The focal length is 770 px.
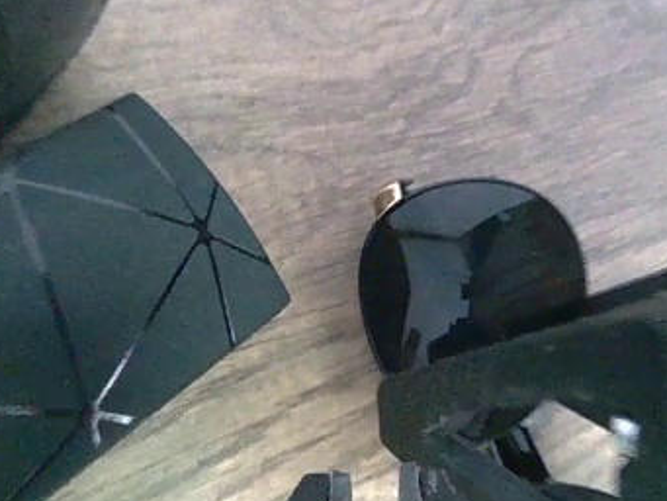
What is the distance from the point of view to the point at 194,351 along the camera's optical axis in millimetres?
142

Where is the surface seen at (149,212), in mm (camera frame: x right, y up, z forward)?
(-33, 7, 141)

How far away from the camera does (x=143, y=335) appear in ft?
0.45

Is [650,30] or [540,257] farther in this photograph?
[650,30]

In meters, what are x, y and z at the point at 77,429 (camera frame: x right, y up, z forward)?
(-0.042, -0.030, 0.129)

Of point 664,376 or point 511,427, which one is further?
point 511,427

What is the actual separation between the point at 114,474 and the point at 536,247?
10.8 cm

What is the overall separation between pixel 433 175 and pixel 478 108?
3.1 cm

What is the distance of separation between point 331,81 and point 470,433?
0.333 feet

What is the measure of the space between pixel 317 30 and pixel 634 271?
0.405 ft

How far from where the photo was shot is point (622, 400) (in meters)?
0.11

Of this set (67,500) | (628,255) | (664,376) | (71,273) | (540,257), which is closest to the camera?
(664,376)

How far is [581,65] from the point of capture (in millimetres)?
258

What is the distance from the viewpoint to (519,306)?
0.600 feet

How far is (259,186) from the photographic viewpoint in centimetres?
19.3

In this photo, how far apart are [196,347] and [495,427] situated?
0.08 m

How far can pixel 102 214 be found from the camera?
13.8cm

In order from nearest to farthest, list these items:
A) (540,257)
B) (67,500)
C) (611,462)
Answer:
(67,500) → (540,257) → (611,462)

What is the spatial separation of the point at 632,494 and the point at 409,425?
6.1 centimetres

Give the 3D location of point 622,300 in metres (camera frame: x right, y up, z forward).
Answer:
(0.067, -0.012, 0.176)

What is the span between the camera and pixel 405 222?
0.616 feet

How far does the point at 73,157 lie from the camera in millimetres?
141

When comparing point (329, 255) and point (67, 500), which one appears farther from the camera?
point (329, 255)
